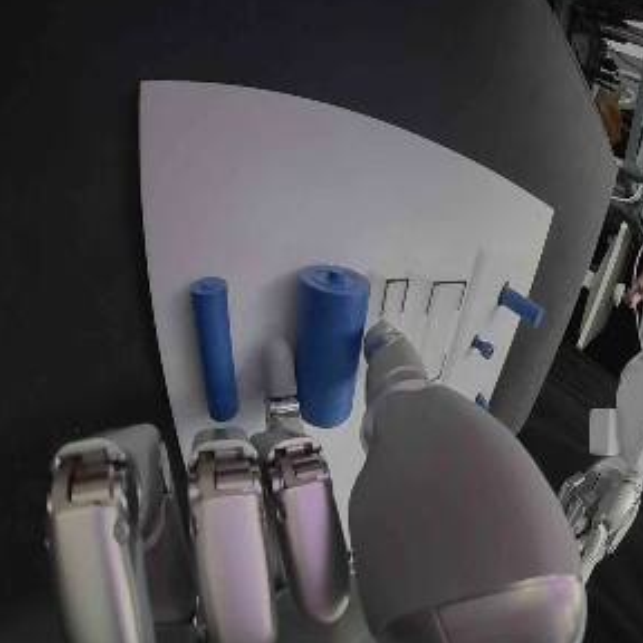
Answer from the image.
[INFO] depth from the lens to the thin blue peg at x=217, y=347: 120mm
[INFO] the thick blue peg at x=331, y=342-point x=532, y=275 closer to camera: The thick blue peg at x=331, y=342
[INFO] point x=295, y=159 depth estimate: 128mm
